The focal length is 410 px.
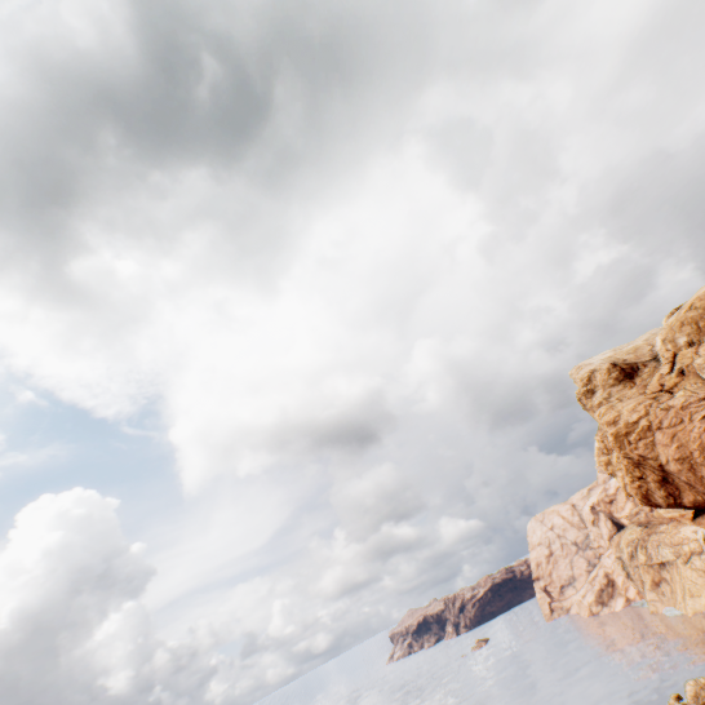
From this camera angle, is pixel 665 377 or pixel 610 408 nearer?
pixel 665 377

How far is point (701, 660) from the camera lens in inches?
2577

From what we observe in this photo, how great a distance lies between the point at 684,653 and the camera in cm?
6995

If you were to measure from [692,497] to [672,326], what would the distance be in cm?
2144

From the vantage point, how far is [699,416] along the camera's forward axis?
152 feet

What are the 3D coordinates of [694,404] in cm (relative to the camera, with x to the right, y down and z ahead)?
(3688, 589, 4690)

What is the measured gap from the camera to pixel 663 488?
5094cm

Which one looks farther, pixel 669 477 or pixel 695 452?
pixel 669 477

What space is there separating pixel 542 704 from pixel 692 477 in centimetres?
6096

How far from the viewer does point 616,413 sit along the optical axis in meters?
57.9

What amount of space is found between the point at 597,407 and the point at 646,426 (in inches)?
519

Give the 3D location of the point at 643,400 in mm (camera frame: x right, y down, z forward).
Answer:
(36736, 6388, 54461)

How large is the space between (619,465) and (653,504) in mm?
5597

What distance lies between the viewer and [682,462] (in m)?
47.2

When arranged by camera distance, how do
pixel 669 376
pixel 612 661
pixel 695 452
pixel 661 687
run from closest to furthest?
1. pixel 695 452
2. pixel 669 376
3. pixel 661 687
4. pixel 612 661

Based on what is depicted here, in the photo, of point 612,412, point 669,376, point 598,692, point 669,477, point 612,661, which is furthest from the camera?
point 612,661

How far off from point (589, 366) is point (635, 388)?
928cm

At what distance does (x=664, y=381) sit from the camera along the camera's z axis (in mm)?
54809

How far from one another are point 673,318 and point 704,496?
75.0 feet

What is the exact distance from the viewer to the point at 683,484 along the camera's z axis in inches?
1927

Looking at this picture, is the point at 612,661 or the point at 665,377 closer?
the point at 665,377

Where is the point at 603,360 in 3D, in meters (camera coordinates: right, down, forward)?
(40.06, 1.66, 68.68)

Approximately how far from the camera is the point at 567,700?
74562mm
